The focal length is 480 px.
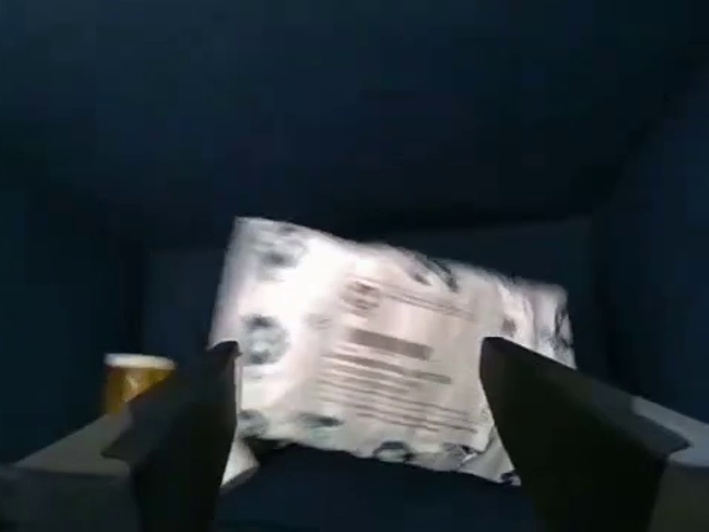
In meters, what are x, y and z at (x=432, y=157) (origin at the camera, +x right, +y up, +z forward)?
(0.038, 0.055, 0.245)

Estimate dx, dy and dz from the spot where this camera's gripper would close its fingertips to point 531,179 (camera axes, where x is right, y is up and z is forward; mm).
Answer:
(94, 67, 156)

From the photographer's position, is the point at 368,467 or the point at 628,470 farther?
the point at 368,467

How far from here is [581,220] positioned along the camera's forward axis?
0.31 meters

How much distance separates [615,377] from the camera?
284mm

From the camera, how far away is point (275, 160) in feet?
0.81

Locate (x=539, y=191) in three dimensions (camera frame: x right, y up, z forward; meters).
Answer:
(0.103, 0.042, 0.278)

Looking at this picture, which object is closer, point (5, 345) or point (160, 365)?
point (5, 345)

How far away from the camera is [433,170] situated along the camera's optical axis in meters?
0.26

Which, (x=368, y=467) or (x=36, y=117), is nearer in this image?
(x=36, y=117)

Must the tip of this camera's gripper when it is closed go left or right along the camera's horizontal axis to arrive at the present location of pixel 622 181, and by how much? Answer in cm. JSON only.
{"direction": "right", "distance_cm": 13.9}

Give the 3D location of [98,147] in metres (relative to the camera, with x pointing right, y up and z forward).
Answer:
(-0.131, 0.061, 0.233)

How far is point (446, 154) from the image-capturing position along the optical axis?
244mm

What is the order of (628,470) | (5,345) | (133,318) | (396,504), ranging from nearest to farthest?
(628,470)
(5,345)
(396,504)
(133,318)

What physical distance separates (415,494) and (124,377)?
197 millimetres

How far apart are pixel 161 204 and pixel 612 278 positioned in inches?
10.60

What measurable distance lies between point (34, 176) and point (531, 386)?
0.917 feet

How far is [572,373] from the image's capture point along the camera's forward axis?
0.288 ft

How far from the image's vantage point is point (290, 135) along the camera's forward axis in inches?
8.96

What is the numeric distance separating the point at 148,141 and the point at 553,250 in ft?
0.80

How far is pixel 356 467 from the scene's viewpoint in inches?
11.56

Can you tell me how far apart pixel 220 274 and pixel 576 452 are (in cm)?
30.3

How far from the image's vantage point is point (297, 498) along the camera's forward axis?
29.4cm

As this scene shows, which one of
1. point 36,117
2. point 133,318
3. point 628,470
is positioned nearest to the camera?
point 628,470

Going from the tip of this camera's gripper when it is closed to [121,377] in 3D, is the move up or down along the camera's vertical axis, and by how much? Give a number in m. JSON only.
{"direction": "down", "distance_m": 0.054}

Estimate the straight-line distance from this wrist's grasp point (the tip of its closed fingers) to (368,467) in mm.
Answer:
210

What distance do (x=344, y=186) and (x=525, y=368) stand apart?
0.645ft
